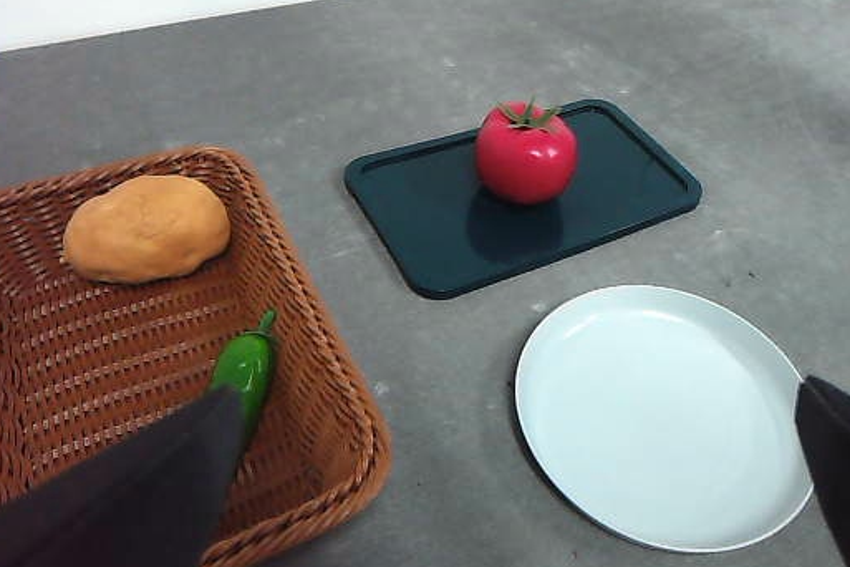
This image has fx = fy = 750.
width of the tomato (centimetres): 7.9
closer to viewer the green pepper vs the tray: green pepper
